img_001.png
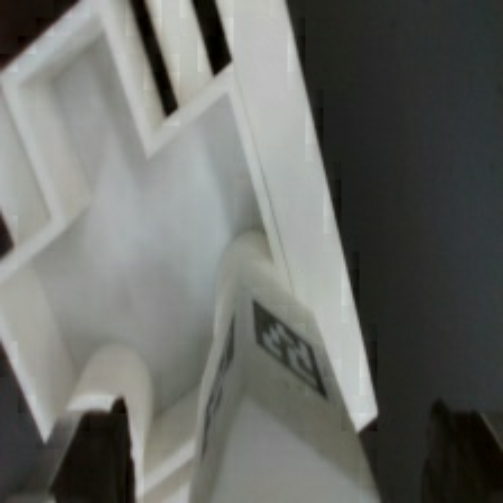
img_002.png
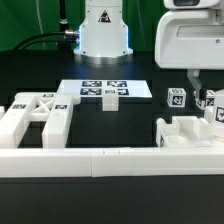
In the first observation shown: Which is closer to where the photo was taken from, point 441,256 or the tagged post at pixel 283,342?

the tagged post at pixel 283,342

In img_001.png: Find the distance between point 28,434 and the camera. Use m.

0.166 metres

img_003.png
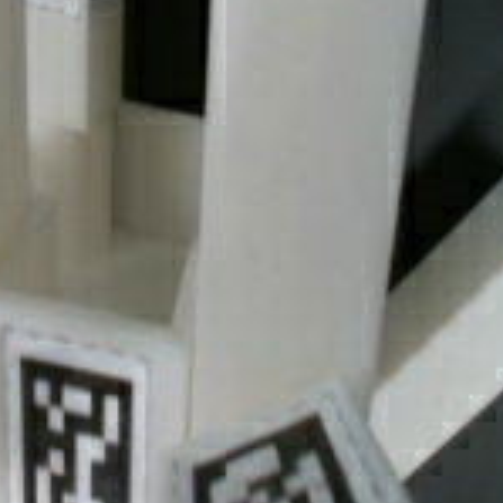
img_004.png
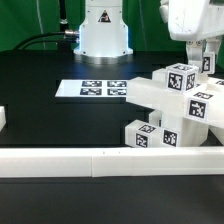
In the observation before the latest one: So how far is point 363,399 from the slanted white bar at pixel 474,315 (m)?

0.086 metres

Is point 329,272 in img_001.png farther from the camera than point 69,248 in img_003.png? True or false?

false

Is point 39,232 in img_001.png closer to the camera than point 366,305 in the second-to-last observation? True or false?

false

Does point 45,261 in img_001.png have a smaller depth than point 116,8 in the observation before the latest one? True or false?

true

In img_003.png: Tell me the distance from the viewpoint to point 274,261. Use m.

0.091 metres

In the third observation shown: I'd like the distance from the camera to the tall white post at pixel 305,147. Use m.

0.087 metres

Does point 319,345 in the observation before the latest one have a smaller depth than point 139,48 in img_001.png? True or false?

true

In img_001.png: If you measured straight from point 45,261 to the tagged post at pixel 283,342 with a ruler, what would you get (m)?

0.113 metres

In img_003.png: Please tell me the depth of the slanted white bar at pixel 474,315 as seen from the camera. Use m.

0.167 metres

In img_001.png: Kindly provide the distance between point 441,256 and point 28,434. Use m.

0.200 metres

